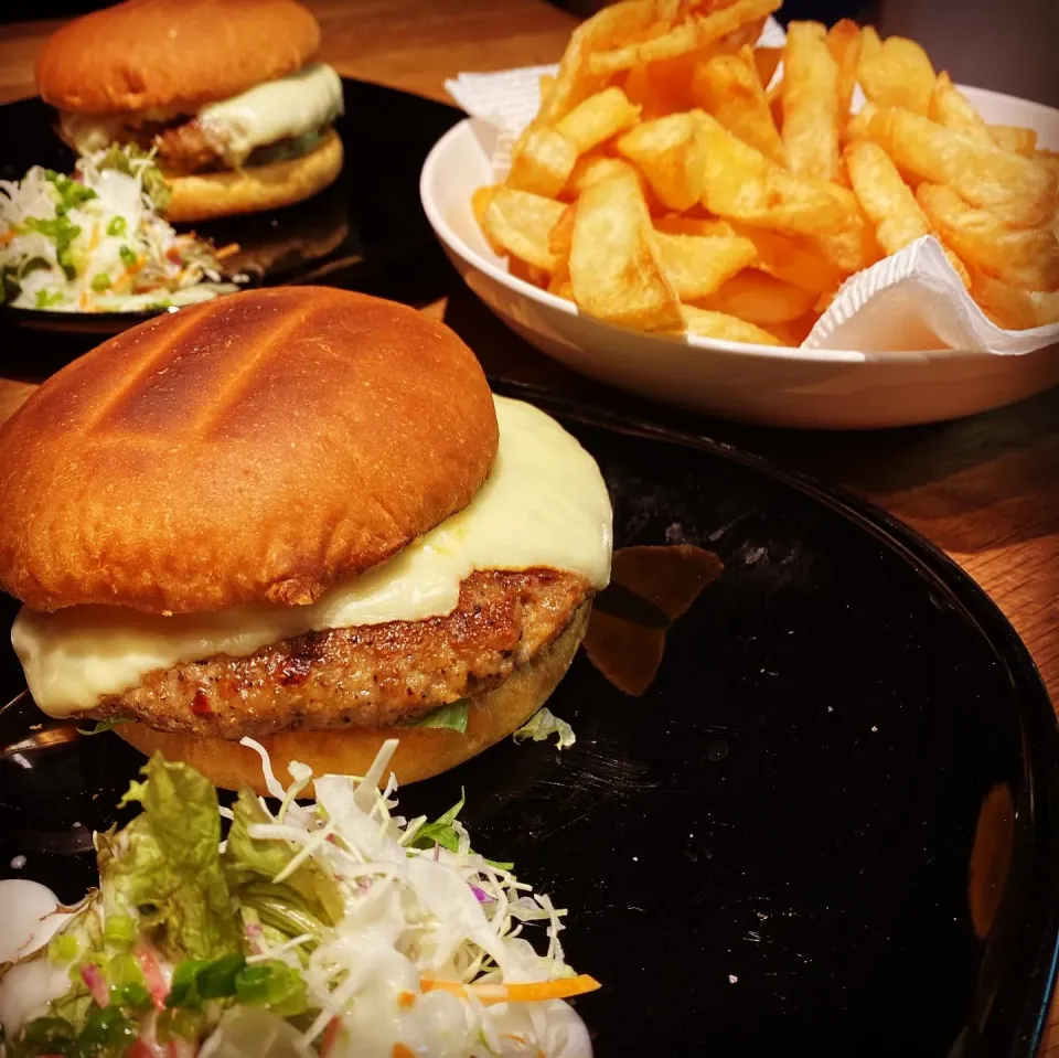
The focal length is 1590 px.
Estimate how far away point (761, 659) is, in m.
0.341
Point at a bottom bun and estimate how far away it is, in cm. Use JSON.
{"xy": [368, 741], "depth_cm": 30.8}
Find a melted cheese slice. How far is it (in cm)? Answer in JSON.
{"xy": [404, 587], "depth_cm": 30.5}
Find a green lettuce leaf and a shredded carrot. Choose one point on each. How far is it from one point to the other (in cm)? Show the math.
Green lettuce leaf: at (171, 864), depth ≈ 25.7 cm
Shredded carrot: at (516, 989), depth ≈ 26.6 cm
Offset across the image ≈ 6.0 cm
Depth offset = 26.6 − 25.7 = 0.9 cm
Straight-line distance = √(offset across the image² + depth offset²) = √(6.0² + 0.9²) = 6.1 cm
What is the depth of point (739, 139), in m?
0.389
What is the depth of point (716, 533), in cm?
37.0
